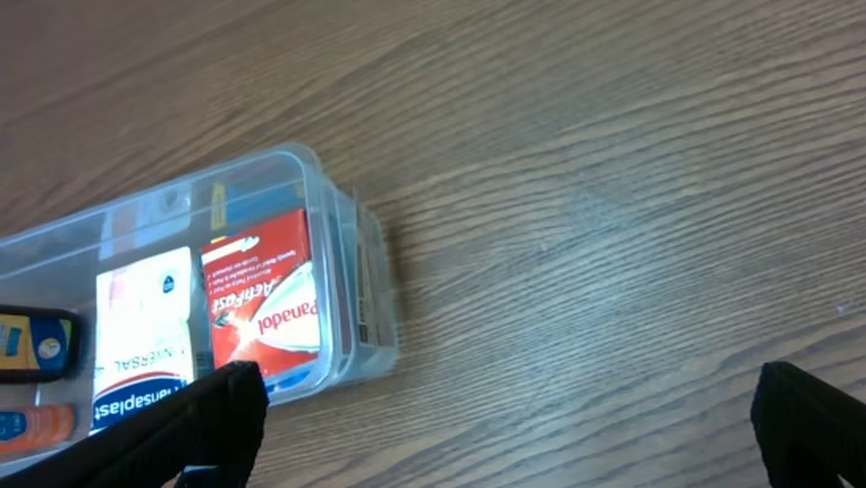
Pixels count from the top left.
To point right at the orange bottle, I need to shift 32.4 cm left and 21.7 cm down.
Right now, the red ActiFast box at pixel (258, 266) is 24.8 cm from the gripper tips.
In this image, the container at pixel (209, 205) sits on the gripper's left.
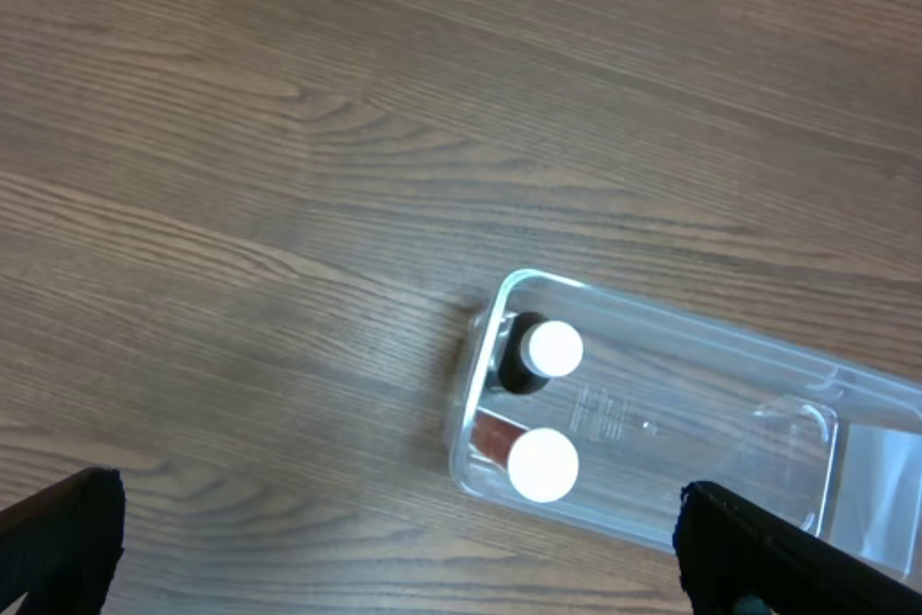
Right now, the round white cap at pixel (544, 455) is 19.8 cm from the gripper tips.
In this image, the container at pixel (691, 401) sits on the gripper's right.
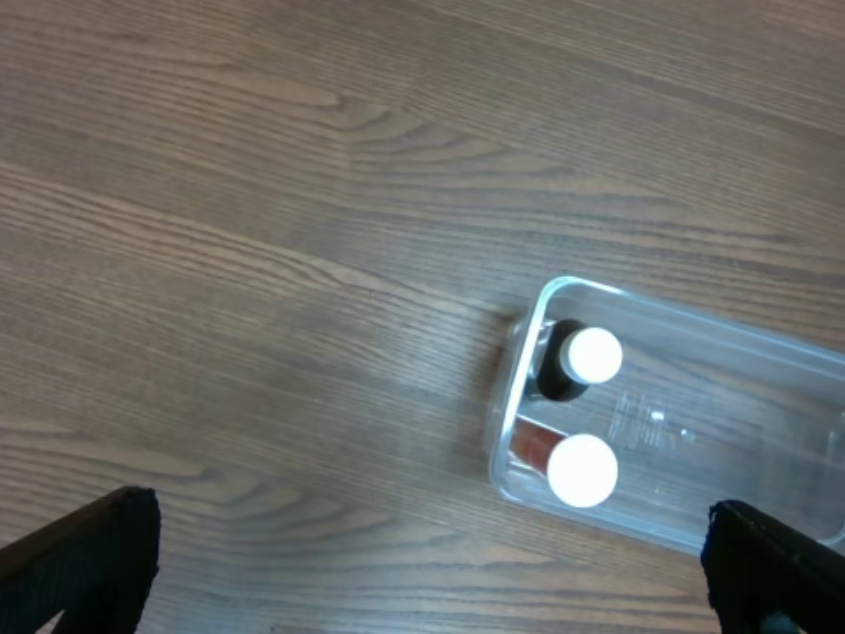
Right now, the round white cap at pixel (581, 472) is 19.7 cm from the gripper tips.
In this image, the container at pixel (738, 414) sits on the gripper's right.
